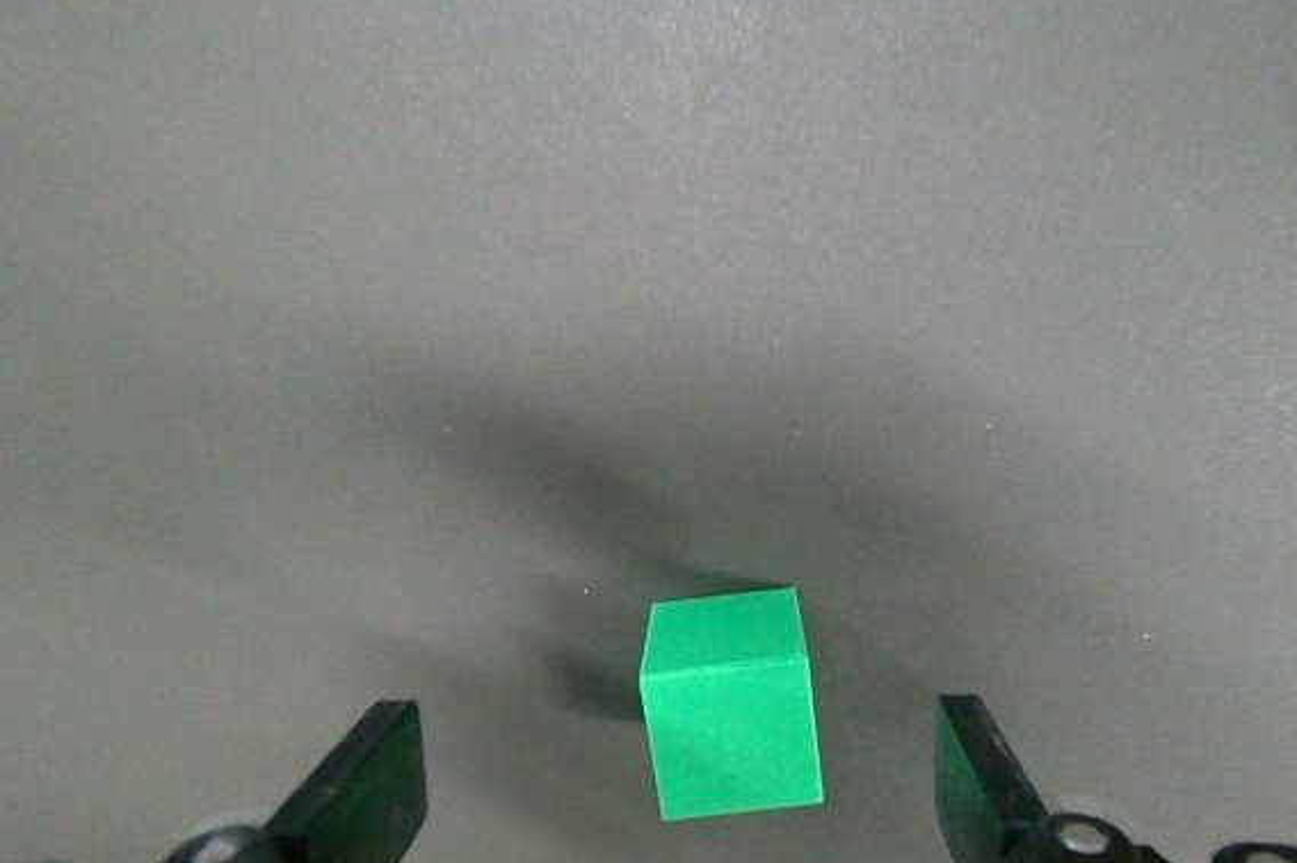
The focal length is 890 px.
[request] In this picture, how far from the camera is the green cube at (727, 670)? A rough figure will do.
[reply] roughly 17 centimeters
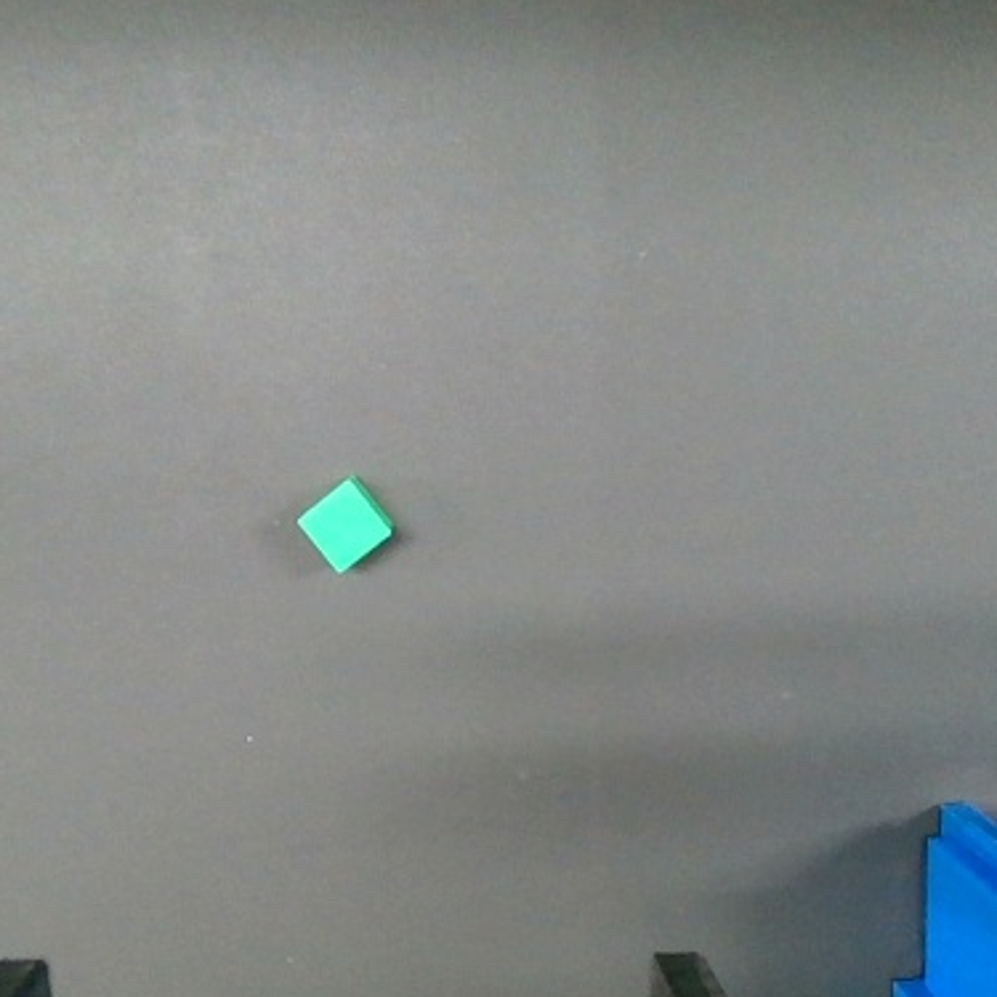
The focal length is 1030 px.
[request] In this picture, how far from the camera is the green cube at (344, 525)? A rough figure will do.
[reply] roughly 53 centimeters
